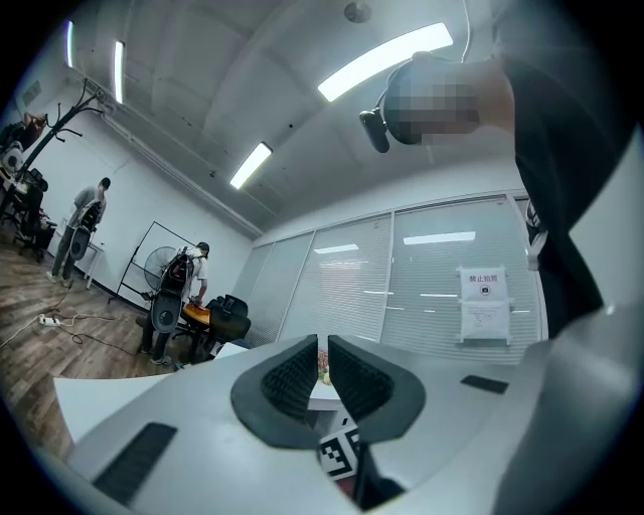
- the depth at point (337, 159)? A rough figure will do. Tell me briefly.
- About 2.6 meters.
- Distance of point (270, 121) from the lens? A rough figure will do. Tell me briefly.
- Somewhere near 2.2 meters.
- distance camera point (428, 175)
A rough figure will do. Tell me briefly.
- Roughly 1.5 meters from the viewpoint.
- What is the distance between the camera and point (345, 235)? A rough figure will do. Tell me briefly.
- Looks like 2.0 meters.
- From the camera, how far is point (416, 241)? A rough figure will do. Tell me briefly.
- Close to 1.3 meters.
- How far is it from point (200, 206) over to point (206, 196)? A rough figure will do. Tell me briefly.
- I get 0.5 meters.
